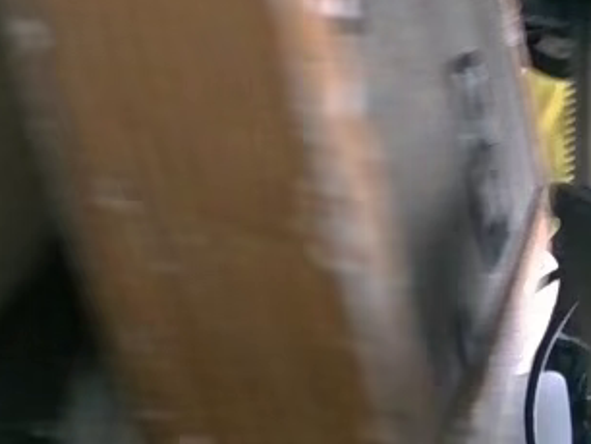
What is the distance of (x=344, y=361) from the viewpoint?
6.4cm

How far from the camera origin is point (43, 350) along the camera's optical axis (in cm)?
7.2

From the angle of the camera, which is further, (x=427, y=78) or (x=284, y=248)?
(x=427, y=78)

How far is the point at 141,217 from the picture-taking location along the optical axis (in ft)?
0.212

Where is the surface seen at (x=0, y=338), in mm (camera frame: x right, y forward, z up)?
(-28, 72, -11)

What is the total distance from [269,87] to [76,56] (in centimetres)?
1.7

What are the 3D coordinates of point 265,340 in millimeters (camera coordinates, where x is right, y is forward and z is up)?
(-2, 65, -10)

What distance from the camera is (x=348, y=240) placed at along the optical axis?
0.204 ft

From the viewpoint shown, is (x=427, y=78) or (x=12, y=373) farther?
(x=427, y=78)

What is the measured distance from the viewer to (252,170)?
62mm

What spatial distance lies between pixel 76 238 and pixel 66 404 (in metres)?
0.015

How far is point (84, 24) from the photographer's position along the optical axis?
0.205 ft

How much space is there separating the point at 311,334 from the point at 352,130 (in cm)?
1.7

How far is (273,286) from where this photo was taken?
6.3 cm

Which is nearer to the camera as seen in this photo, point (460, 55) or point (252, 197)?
point (252, 197)

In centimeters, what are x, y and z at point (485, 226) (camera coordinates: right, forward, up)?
(2.5, 10.1, -0.1)

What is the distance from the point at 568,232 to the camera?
102 mm

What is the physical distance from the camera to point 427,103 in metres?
0.089

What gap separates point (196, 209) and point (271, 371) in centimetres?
1.5
